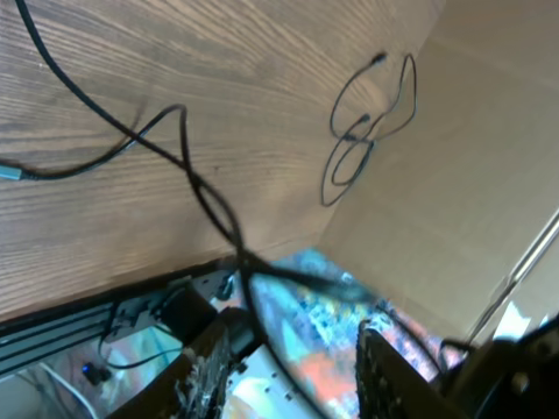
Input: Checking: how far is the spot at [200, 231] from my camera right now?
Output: That's 56.1 centimeters.
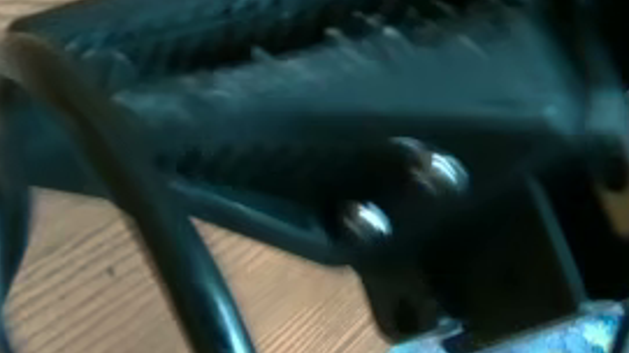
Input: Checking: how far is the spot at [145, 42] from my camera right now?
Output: That's 10.1 centimeters.
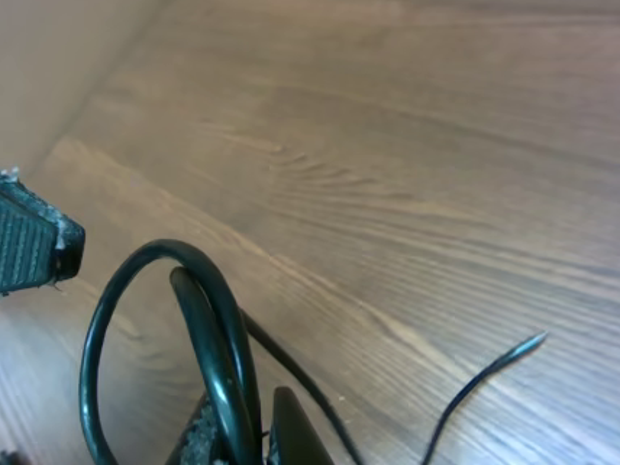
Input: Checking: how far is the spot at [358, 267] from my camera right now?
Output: That's 47.3 centimeters.
